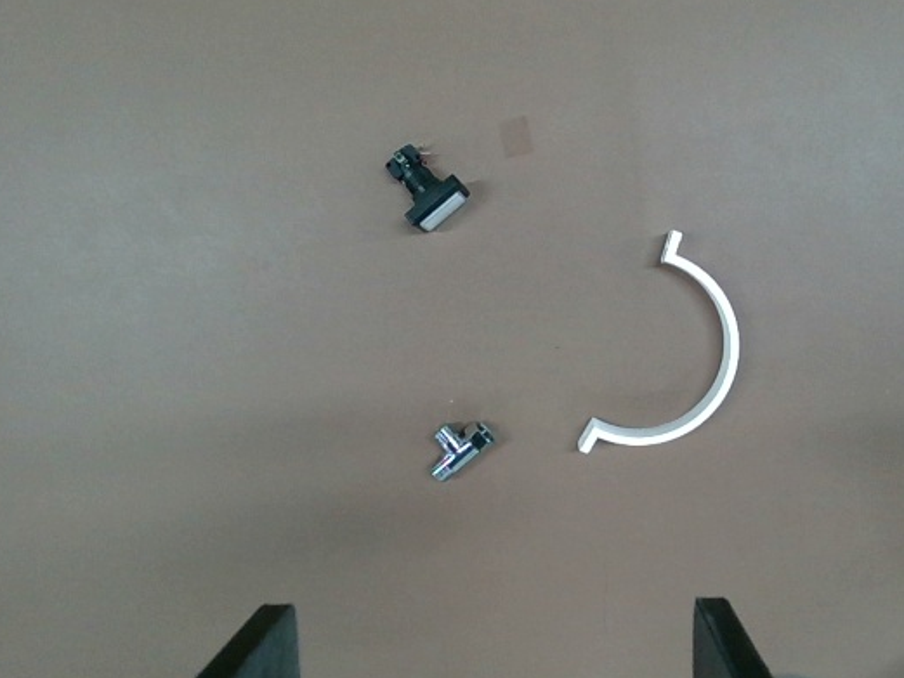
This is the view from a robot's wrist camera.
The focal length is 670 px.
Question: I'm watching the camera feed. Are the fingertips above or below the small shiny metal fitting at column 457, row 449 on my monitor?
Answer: The fingertips appear below the small shiny metal fitting at column 457, row 449 in the image.

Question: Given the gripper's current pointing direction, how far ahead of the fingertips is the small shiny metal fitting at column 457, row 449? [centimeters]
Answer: That'd be 39.8 centimeters.

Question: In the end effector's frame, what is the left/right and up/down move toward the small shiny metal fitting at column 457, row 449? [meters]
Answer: It's 0.061 meters to the left and 0.046 meters down in the gripper's frame.

